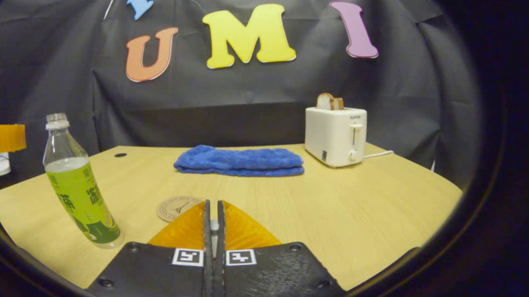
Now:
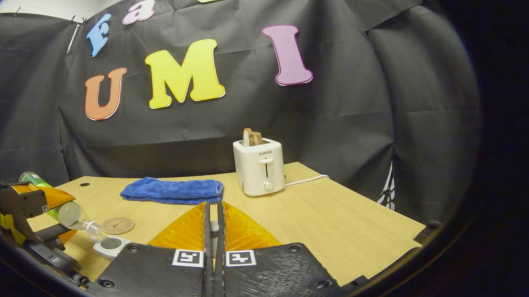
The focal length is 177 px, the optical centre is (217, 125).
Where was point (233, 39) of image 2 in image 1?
[298, 8]
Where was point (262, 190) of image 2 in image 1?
[347, 160]
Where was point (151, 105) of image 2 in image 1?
[210, 64]
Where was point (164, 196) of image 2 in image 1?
[234, 167]
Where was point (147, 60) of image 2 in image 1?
[205, 19]
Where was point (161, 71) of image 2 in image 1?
[222, 30]
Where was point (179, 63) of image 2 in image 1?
[243, 23]
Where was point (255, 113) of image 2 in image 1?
[327, 81]
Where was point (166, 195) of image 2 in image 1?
[239, 165]
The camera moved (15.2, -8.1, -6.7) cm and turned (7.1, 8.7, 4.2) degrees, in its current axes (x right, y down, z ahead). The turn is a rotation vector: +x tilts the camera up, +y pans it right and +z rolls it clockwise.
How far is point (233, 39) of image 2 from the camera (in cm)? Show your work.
Same point in image 1: (298, 8)
Lens distortion: too large to triangulate
Depth by eye ~ 71.1 cm
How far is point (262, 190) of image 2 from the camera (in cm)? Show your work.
Same point in image 1: (347, 160)
Lens distortion: too large to triangulate
Depth by eye ~ 44.7 cm
